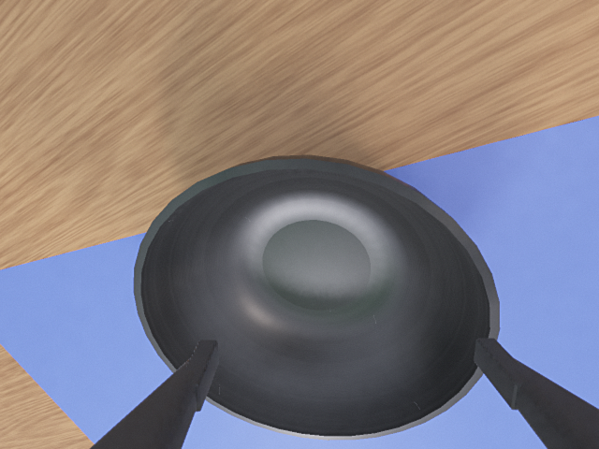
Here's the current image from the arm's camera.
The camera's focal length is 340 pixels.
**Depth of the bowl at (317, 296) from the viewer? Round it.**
The bowl at (317, 296) lies at roughly 17 centimeters from the camera.

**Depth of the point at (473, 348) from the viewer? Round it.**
The point at (473, 348) lies at roughly 13 centimeters from the camera.

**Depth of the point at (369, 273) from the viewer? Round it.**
The point at (369, 273) lies at roughly 16 centimeters from the camera.

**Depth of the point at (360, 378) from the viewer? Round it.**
The point at (360, 378) lies at roughly 17 centimeters from the camera.

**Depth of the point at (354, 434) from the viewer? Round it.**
The point at (354, 434) lies at roughly 15 centimeters from the camera.

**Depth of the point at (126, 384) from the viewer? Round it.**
The point at (126, 384) lies at roughly 24 centimeters from the camera.

